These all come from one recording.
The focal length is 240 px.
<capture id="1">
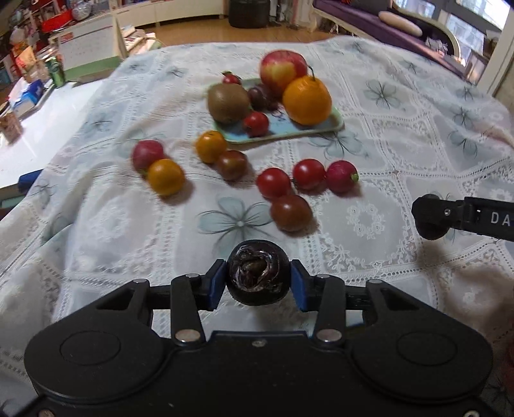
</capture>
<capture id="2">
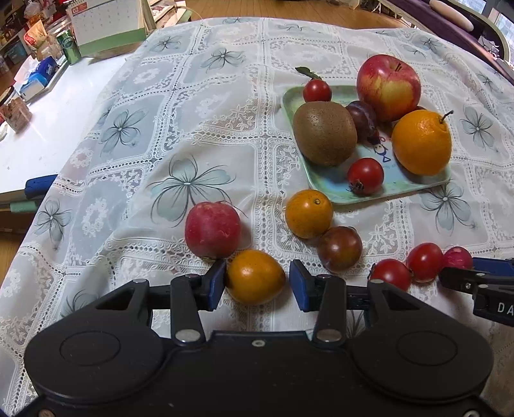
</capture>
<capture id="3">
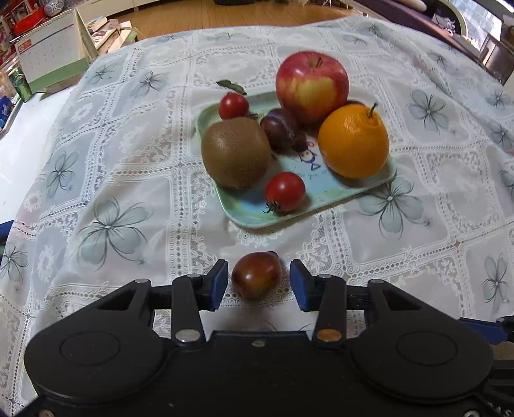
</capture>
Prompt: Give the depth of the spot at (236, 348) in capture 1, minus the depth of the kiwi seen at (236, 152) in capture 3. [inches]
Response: -5.1 in

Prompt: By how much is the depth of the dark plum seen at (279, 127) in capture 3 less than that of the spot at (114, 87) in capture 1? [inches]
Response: 8.5 in

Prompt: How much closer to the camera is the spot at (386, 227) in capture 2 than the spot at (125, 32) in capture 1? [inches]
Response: 24.0 in

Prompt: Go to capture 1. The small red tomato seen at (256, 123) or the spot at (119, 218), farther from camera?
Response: the small red tomato seen at (256, 123)

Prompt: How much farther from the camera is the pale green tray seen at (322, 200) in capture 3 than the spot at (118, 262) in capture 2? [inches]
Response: 1.6 in

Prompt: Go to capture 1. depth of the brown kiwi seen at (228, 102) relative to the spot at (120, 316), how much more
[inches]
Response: 8.9 in

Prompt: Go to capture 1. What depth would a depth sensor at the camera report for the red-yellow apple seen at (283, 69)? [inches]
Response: 11.9 in

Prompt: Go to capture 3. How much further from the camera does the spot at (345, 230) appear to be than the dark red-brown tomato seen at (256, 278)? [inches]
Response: 1.6 in

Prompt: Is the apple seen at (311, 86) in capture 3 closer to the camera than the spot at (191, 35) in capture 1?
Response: yes

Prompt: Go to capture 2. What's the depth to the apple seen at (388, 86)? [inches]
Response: 7.6 in

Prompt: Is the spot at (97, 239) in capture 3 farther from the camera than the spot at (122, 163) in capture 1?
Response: no

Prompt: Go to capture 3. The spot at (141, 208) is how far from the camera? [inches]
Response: 7.8 in

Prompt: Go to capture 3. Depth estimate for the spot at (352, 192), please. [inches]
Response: 8.3 in

